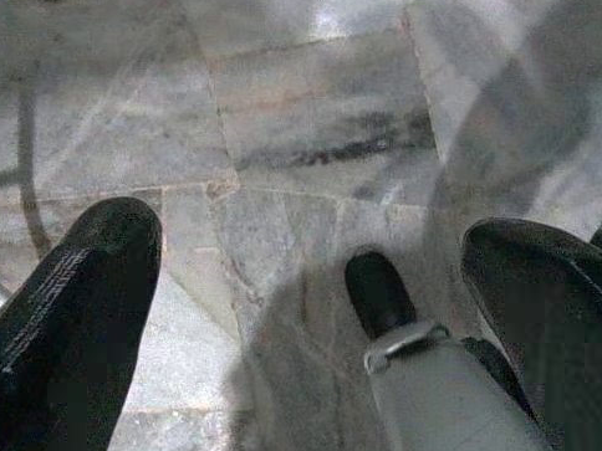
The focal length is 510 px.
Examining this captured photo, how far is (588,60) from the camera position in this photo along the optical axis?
0.622 meters

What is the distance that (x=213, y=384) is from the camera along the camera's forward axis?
2.232 ft

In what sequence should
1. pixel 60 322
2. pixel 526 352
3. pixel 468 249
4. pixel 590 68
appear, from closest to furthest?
pixel 60 322, pixel 526 352, pixel 468 249, pixel 590 68

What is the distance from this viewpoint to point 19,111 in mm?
679

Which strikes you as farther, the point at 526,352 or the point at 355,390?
the point at 355,390

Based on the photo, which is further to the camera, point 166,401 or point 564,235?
point 166,401

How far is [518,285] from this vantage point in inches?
3.38

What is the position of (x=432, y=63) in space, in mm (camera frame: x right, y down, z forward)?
(168, -208, 640)

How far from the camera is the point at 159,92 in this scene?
0.662m

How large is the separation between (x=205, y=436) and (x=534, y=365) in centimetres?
67.4

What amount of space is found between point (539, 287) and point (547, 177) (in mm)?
625

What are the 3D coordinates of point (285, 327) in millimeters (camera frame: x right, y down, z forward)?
(-21, 133, 669)

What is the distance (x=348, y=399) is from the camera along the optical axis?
66.8cm

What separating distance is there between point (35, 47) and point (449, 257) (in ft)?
2.053

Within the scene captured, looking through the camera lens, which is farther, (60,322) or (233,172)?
(233,172)

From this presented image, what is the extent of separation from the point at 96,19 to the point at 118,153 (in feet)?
0.612

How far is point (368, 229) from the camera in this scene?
65.7cm

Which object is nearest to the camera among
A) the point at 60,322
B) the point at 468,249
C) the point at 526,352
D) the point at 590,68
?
the point at 60,322

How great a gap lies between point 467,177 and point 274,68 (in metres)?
0.285

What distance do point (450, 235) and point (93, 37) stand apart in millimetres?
544

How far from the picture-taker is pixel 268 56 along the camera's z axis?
65.1 cm

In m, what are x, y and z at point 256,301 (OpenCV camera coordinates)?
(-0.059, 0.099, 0.670)

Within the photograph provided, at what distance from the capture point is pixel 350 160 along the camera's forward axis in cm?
65.3
